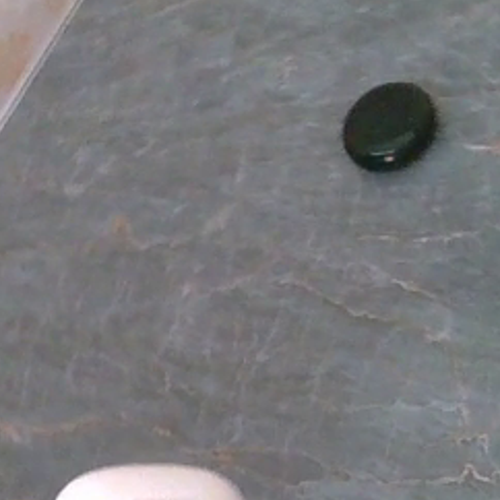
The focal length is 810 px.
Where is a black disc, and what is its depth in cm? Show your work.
Position in the image: (393, 122)
Edge pixels: (354, 162), (424, 92)
Apparent size = √((424 − 354)² + (162 − 92)²) = 99 px
Physical size ≈ 4.8 cm
Depth = focal length × physical size ÷ apparent size = 810 × 4.8 ÷ 99 = 39.3 cm
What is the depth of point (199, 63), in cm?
53.6
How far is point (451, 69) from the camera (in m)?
0.428
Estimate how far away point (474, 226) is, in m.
0.392
